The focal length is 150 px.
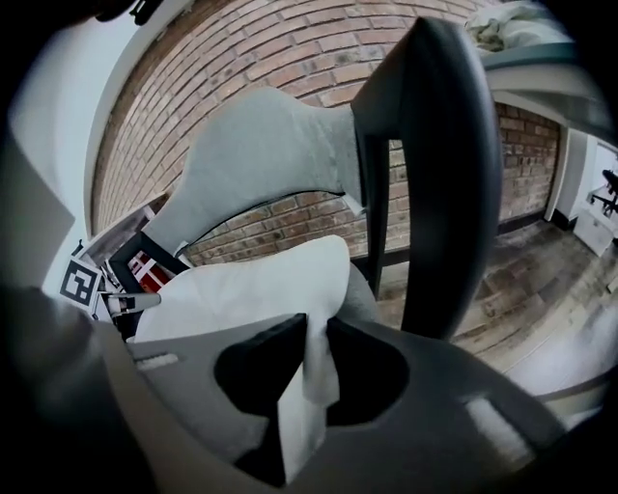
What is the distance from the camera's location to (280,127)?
0.22 meters

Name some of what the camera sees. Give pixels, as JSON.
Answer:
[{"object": "pale cloth", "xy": [512, 21]}]

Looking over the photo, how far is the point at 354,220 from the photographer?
1.874 feet

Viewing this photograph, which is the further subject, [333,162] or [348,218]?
[348,218]

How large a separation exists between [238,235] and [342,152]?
0.66 metres

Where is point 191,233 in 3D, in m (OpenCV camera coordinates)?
(-0.317, -0.029, 0.320)

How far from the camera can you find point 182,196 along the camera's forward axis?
11.44 inches

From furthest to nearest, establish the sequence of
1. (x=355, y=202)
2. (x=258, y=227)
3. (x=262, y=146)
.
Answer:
(x=258, y=227) > (x=262, y=146) > (x=355, y=202)

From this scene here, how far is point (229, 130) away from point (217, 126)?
0.132 ft

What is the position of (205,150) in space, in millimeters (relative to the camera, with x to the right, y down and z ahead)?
(-263, -230, 276)

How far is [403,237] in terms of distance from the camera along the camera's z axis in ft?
1.96

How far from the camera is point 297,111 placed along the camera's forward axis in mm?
192

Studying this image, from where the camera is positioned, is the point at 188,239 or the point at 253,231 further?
the point at 253,231

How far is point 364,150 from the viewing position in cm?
10.5

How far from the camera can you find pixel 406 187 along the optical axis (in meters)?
0.46

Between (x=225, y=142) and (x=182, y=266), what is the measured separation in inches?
13.25

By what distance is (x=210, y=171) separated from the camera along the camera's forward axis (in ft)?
0.97

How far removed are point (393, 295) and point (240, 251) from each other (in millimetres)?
780
